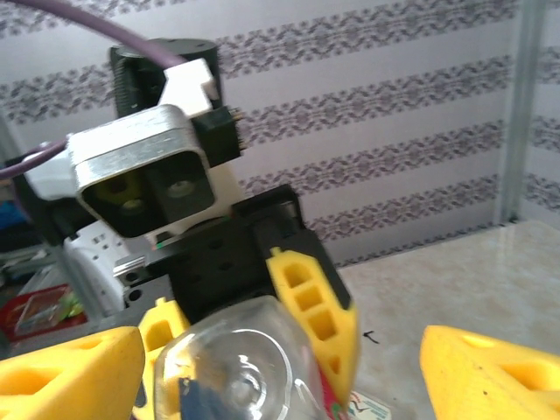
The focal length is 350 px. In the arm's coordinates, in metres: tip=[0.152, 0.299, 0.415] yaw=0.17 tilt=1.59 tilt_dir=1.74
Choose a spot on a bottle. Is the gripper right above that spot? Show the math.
Bottle: pixel (241, 368)
Spot straight below the gripper: (285, 357)
Offset right in the picture ≈ -0.013 m
Offset up in the picture ≈ 0.000 m
Picture right, in the arm's axes = (cos(yaw), sin(yaw)) = (cos(0.17), sin(0.17)) = (0.986, 0.169)
Picture up, in the arm's axes = (-sin(yaw), cos(yaw)) = (-0.169, 0.986)
Move = offset right · picture right + offset up · picture up = -0.013 · (0.986, 0.169) + 0.000 · (-0.169, 0.986) = (-0.013, -0.002) m
Target = tip + move = (0.152, 0.299) + (-0.013, -0.002) = (0.139, 0.297) m
Length of the move = √((-0.013)² + (-0.002)²) = 0.013 m
Lined up (within 0.02 m)? 0.013 < 0.02, so yes
